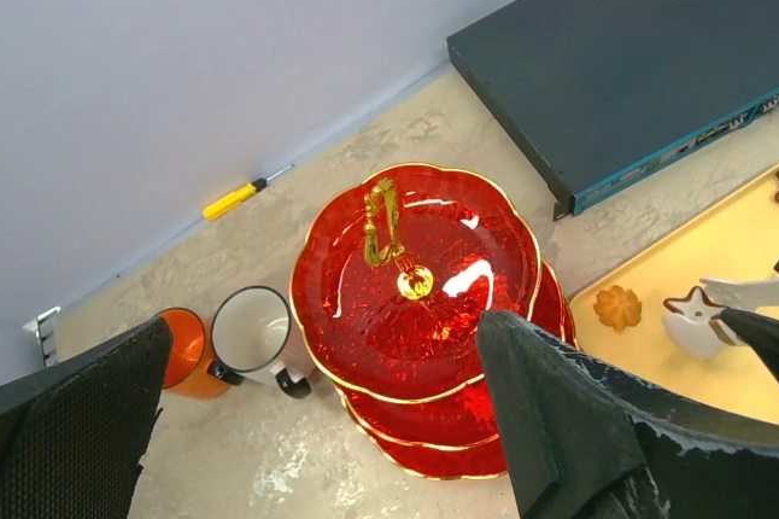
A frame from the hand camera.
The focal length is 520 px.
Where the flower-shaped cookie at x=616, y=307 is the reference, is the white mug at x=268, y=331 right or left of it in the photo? left
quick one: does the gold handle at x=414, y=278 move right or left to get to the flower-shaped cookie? right
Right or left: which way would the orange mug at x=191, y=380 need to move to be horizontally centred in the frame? right
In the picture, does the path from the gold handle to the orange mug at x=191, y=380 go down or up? down
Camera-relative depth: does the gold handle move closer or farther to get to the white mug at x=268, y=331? farther
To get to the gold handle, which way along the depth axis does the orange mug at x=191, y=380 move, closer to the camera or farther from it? closer
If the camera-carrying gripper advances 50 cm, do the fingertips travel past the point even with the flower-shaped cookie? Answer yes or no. yes
